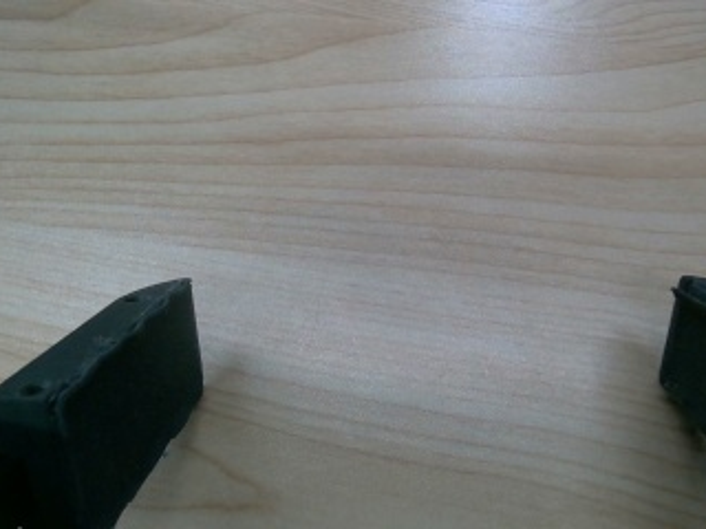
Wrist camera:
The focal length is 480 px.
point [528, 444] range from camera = 9 cm.
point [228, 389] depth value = 10 cm.
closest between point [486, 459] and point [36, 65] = Point [486, 459].
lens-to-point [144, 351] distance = 7 cm.
